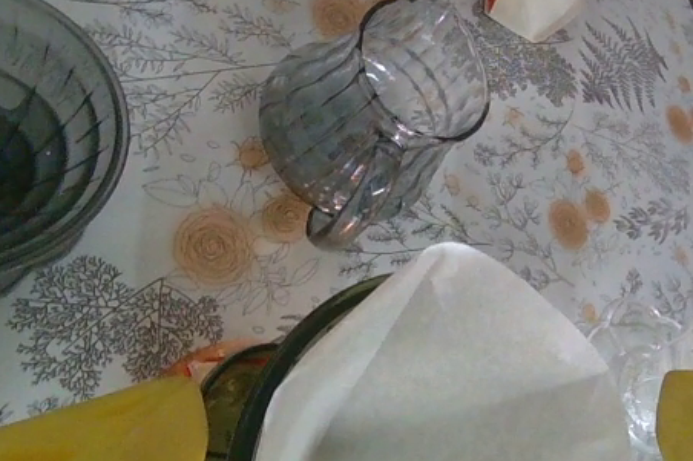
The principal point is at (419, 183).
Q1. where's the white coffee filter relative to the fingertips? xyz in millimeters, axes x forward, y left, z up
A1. [85, -6, -35]

